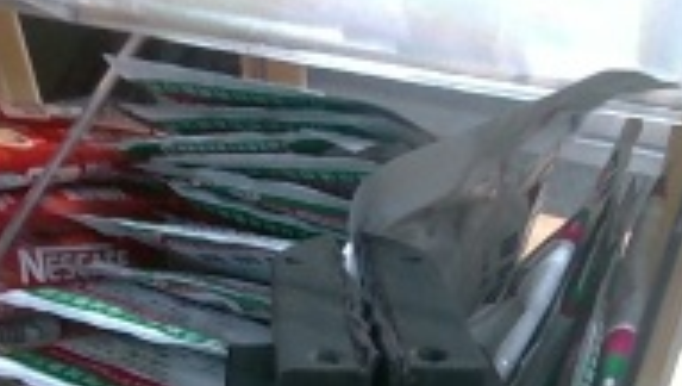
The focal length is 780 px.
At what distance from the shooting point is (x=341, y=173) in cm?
17.4

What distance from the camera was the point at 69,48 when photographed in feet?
1.049

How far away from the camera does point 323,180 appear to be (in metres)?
0.177

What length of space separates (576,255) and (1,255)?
0.120 metres

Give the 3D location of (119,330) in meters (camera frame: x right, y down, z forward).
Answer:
(-0.048, 0.030, 0.164)

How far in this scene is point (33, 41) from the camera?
31.0 cm

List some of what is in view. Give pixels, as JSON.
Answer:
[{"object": "silver sachet", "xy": [473, 187]}]

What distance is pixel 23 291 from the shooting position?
0.555ft

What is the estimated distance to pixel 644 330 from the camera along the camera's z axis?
13.3cm

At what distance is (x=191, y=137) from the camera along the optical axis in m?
0.184

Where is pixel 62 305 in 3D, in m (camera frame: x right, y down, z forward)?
(-0.060, 0.024, 0.161)

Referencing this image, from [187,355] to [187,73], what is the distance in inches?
2.53

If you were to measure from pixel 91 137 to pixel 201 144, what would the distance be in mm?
31

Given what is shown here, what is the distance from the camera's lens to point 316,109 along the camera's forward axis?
0.555ft

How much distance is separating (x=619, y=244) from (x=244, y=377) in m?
0.086
